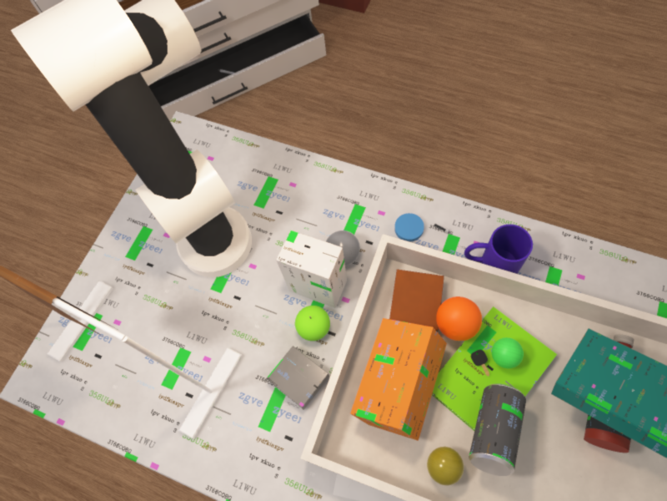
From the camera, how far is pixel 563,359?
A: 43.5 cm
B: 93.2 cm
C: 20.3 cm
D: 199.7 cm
B
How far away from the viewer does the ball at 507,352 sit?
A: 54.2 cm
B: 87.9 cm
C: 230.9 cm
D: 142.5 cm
B
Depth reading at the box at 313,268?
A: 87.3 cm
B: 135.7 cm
A
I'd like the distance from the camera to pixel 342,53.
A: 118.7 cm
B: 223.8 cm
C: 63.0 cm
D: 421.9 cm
B
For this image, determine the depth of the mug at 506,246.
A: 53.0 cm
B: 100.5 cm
B
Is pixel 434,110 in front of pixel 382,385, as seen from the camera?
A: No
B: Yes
A
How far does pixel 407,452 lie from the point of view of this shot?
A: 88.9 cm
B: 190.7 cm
A
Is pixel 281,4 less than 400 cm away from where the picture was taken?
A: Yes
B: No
A
